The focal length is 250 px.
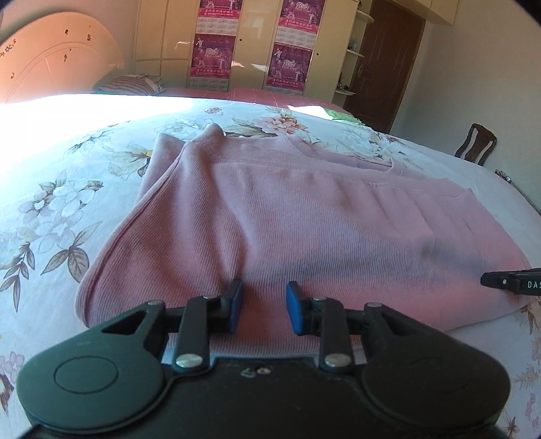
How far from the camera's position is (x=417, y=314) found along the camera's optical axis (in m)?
0.155

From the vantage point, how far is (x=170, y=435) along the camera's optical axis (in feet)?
0.115

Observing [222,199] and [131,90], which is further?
[131,90]

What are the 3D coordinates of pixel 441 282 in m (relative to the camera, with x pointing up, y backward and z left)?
(-0.045, -0.172, -0.150)

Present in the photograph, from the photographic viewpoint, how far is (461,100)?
1870 mm

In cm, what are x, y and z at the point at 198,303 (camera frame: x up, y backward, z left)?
(-3.0, -9.8, 2.7)

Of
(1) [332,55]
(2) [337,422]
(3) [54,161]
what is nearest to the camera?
(2) [337,422]

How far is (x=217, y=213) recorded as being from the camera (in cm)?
19.1

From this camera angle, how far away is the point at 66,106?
356mm

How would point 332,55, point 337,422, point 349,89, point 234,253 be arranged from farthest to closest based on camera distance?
1. point 349,89
2. point 332,55
3. point 234,253
4. point 337,422

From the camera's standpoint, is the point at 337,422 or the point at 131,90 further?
the point at 131,90

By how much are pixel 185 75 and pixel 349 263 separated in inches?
99.82

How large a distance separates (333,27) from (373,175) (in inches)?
98.85

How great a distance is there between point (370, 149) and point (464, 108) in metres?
2.721

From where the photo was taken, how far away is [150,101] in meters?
0.418

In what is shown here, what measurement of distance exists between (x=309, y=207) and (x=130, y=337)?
0.163 m

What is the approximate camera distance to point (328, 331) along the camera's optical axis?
7.7 centimetres

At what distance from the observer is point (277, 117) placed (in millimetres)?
434

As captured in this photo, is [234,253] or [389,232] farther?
[389,232]

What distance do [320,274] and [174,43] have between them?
2553mm

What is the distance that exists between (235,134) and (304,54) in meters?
2.336

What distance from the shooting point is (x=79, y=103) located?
37.6 cm

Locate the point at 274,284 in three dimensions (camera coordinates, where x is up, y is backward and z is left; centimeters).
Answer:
(-3.3, -15.2, -0.6)
